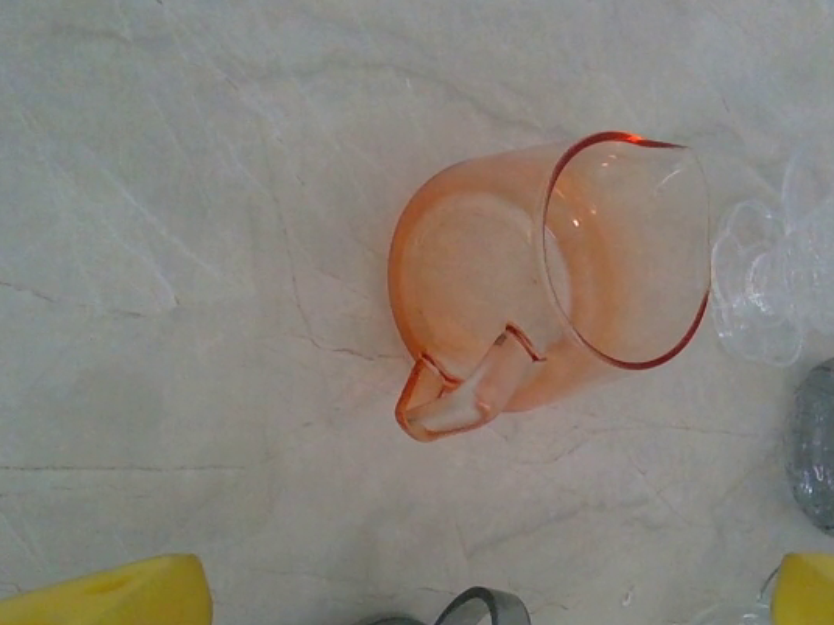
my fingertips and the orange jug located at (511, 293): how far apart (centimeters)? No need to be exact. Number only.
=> 11
